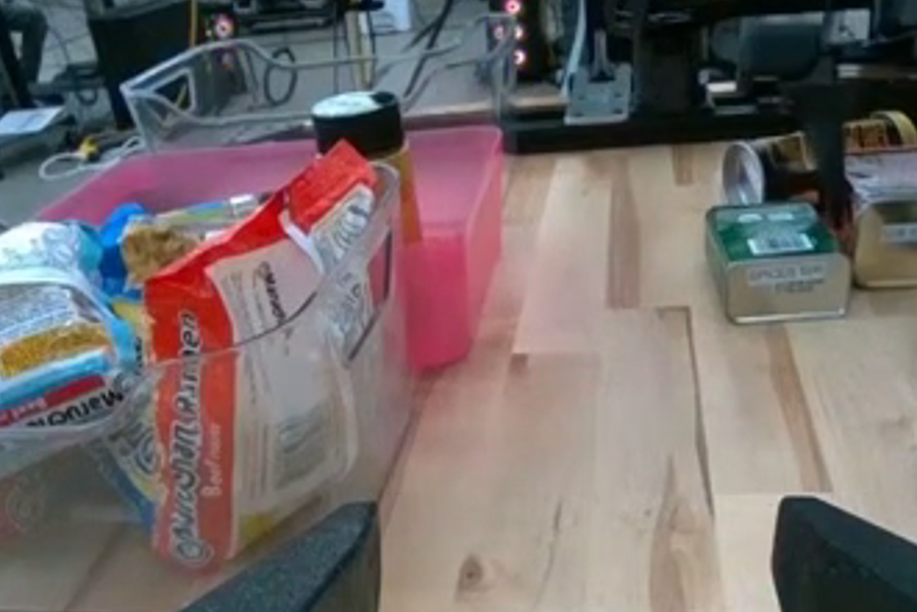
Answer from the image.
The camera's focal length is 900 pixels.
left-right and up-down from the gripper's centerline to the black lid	81 mm to the left; 25 mm up
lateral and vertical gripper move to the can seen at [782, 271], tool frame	124 mm to the right; 42 mm down
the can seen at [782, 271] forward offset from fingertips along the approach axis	324 mm
